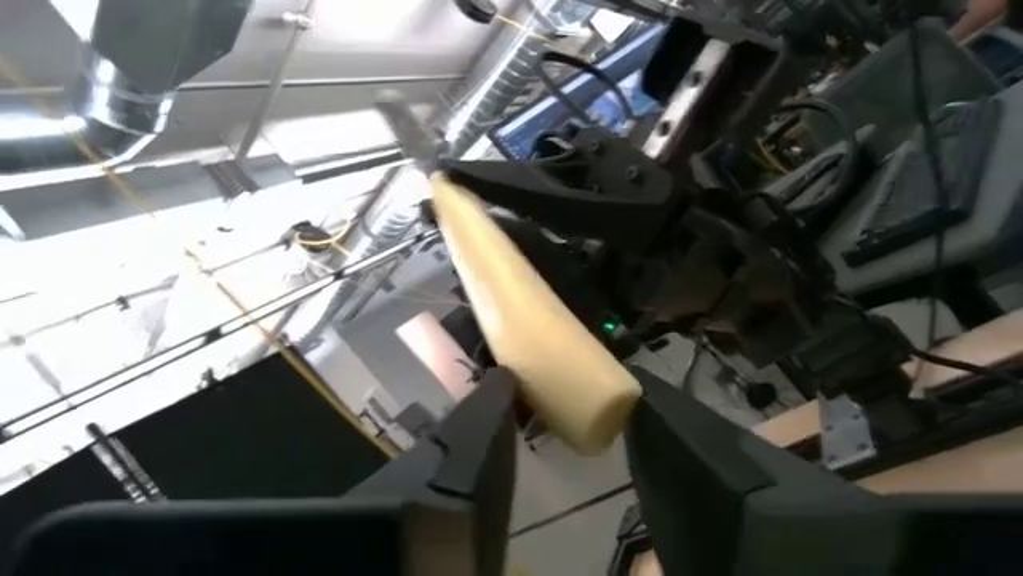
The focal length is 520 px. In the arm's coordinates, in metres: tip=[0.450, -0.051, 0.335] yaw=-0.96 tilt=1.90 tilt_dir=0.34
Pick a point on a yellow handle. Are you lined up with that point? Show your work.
Yellow handle: at (584, 402)
Going straight down, the gripper lands at: (563, 384)
Offset right in the picture ≈ 0.000 m
Offset up in the picture ≈ -0.019 m
Picture right, in the arm's axes = (cos(yaw), sin(yaw)) = (cos(-0.96), sin(-0.96)) = (0.574, -0.819)
Picture up, in the arm's axes = (-sin(yaw), cos(yaw)) = (0.819, 0.574)
Move = offset right × picture right + offset up × picture up = 0.000 × (0.574, -0.819) + (-0.019) × (0.819, 0.574) = (-0.016, -0.011) m
Target = tip + move = (0.450, -0.051) + (-0.016, -0.011) = (0.434, -0.062) m
Distance to move = √((-0.016)² + (-0.011)²) = 0.019 m
Lined up (within 0.02 m)? 0.019 < 0.02, so yes
